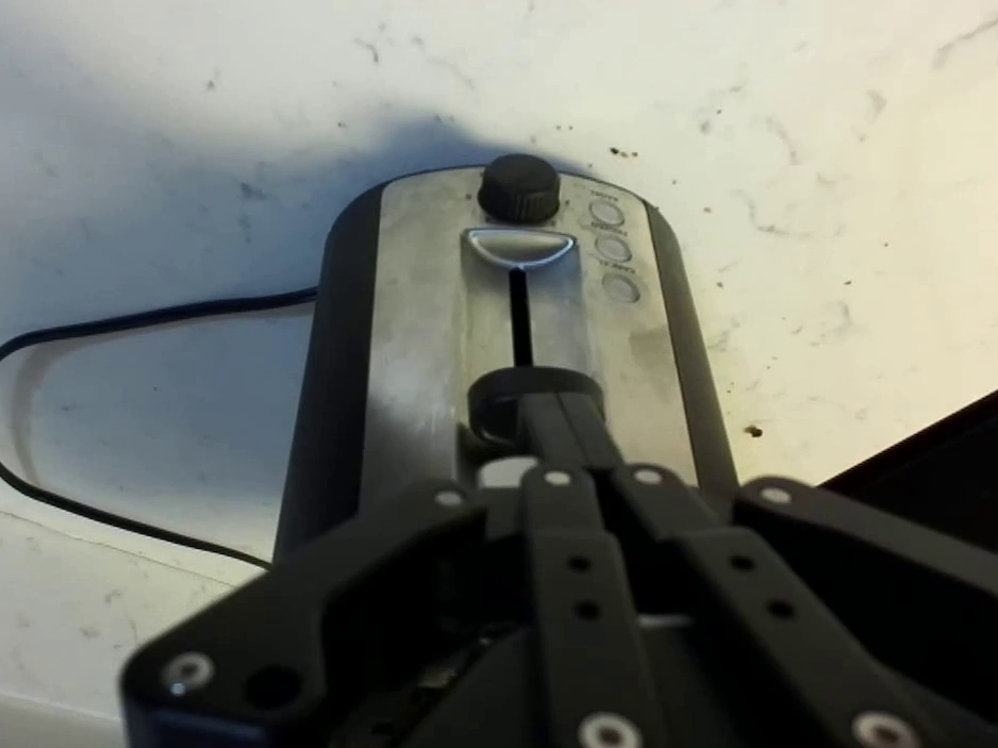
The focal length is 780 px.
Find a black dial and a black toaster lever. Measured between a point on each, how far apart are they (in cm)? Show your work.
Black dial: at (519, 187), depth ≈ 26.6 cm
Black toaster lever: at (492, 402), depth ≈ 20.2 cm
Offset across the image ≈ 7.3 cm
Depth offset = 26.6 - 20.2 = 6.4 cm
Straight-line distance = √(offset across the image² + depth offset²) = √(7.3² + 6.4²) = 9.7 cm
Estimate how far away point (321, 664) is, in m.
0.086
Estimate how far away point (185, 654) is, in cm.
8.7
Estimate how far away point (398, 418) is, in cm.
22.0
